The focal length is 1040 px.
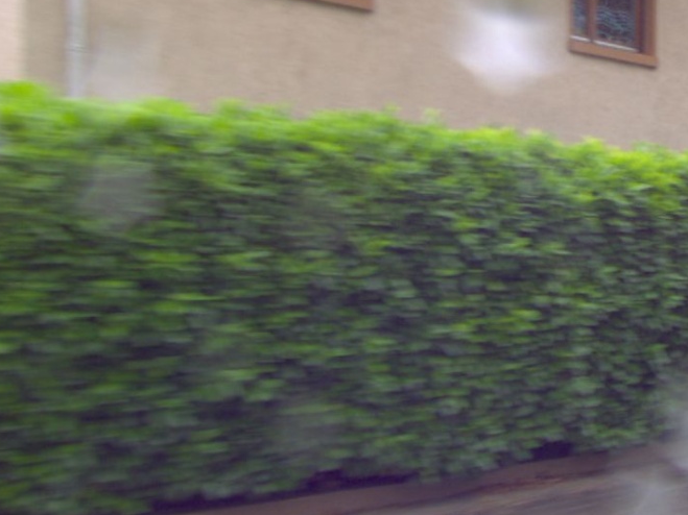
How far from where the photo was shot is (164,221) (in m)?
5.04

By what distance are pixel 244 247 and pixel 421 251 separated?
3.50 feet

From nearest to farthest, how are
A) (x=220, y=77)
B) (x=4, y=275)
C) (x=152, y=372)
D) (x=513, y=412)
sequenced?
1. (x=4, y=275)
2. (x=152, y=372)
3. (x=513, y=412)
4. (x=220, y=77)

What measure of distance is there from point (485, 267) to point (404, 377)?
0.85m

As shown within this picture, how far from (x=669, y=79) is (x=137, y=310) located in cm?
1112

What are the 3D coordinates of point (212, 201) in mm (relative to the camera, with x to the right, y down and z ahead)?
(-631, -262, 5163)

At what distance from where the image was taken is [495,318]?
241 inches

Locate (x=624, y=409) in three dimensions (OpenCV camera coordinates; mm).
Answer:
(1896, 986, 6830)

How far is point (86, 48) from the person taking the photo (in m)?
9.64

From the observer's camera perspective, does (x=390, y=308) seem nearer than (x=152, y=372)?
No

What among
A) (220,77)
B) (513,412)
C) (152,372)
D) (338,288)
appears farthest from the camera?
(220,77)

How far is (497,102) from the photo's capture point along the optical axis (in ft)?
40.6

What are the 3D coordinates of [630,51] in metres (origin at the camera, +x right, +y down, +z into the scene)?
(3.85, -2.67, 13.62)

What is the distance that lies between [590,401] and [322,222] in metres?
2.27

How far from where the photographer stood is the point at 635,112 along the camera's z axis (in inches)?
541

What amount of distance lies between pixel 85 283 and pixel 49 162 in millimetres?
542

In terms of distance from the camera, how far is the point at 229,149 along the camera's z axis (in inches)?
211

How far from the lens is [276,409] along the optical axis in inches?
211

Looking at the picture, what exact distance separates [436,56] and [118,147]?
24.1ft

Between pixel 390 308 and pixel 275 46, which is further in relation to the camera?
pixel 275 46

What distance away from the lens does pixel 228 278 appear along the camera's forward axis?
5206 millimetres

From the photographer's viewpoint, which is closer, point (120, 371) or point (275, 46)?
point (120, 371)

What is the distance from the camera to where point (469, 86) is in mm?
12146
